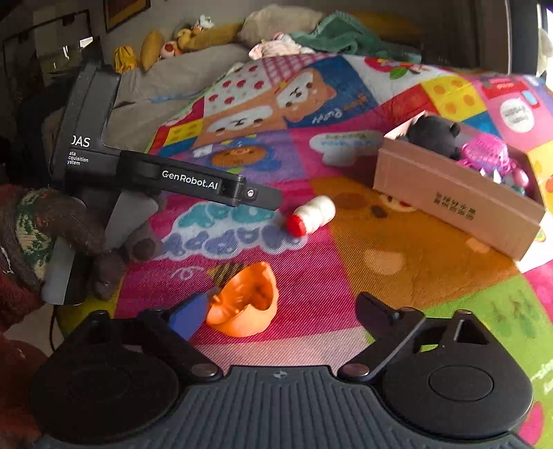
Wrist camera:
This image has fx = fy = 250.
Query: Depth of point [422, 272] from the viewer (millimetres)?
Result: 197 mm
Query: When you look at this photo, can you tell me which of the two, point [319, 29] or point [228, 426], is positioned farther away from the camera that took it?
Result: point [319, 29]
Query: Answer this for the image: point [174, 426] closer to the camera than point [474, 226]?
Result: yes
Query: Measure point [422, 272] to point [447, 75], straight line. In millimetres, please.
Result: 431 mm
Query: How far is point [314, 61] from me, looking through this camera (millimetres)?
Result: 514 mm
Query: Give the depth of point [447, 75] relative to the camera. In millimetres, please.
Result: 353 mm
